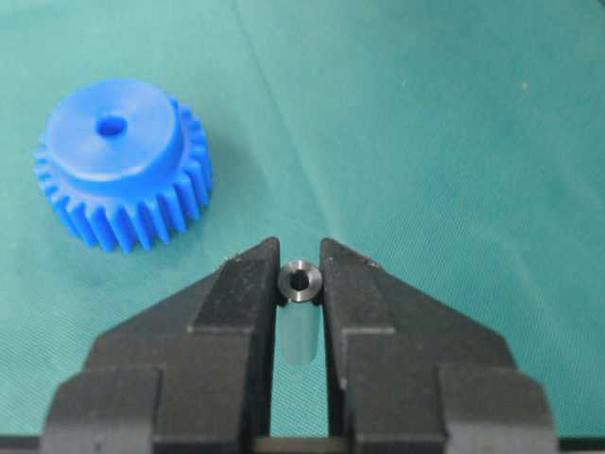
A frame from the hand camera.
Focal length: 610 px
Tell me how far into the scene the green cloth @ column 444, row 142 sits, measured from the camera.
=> Roughly 0.325 metres.
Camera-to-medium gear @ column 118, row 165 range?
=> That's 0.263 metres.
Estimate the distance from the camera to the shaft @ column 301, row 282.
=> Estimated at 0.145 metres.
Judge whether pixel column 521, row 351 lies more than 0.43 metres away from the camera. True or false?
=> False.
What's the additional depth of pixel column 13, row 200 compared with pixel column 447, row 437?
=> 0.229 metres farther.
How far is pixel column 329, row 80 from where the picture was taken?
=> The depth is 0.350 metres.
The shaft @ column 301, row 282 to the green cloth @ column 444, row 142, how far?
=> ~0.205 metres
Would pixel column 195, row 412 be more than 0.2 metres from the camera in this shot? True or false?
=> False.
